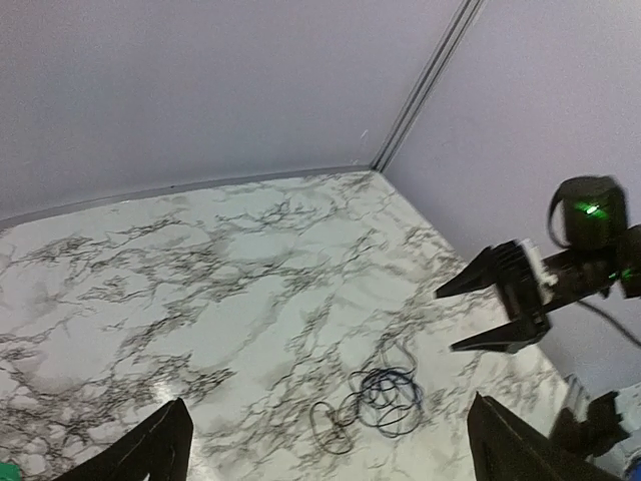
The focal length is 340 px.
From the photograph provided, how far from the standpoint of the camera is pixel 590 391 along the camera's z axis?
0.567m

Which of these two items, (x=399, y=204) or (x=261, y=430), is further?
(x=399, y=204)

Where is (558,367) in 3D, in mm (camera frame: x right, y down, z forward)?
(539, 279, 626)

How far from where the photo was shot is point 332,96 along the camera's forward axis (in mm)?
616

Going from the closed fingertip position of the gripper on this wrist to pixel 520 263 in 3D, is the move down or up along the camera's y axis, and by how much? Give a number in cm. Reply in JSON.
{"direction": "up", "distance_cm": 4.1}

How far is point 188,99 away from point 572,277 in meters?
0.546

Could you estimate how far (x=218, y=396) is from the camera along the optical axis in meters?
0.339

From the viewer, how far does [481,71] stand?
63.1 centimetres

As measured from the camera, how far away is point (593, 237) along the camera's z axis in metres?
0.257

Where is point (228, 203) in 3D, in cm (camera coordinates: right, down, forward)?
(-16.7, -7.4, 55.9)

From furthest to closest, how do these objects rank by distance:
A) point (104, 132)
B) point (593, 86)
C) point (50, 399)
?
point (593, 86), point (104, 132), point (50, 399)

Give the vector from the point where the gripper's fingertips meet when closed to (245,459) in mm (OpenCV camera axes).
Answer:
(-86, 169, 208)

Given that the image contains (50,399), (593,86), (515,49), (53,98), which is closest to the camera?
(50,399)

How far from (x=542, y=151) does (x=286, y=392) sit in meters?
0.646

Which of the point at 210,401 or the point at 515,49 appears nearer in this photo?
the point at 210,401

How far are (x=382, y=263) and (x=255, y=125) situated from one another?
1.093 feet

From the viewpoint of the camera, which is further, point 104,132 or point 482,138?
point 482,138

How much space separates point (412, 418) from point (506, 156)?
0.559 m

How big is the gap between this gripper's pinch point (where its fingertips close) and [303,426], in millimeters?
301

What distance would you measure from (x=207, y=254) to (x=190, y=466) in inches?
11.45

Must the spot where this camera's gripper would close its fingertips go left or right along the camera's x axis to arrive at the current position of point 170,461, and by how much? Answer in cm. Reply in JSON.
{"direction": "left", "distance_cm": 4.7}

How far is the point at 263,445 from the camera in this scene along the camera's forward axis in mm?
319

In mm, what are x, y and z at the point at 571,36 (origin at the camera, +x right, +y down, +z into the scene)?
(486, -418, 458)

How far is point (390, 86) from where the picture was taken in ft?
2.250

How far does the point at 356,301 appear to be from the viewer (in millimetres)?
517

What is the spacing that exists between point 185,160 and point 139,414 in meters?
0.403

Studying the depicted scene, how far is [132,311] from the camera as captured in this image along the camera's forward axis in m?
0.363
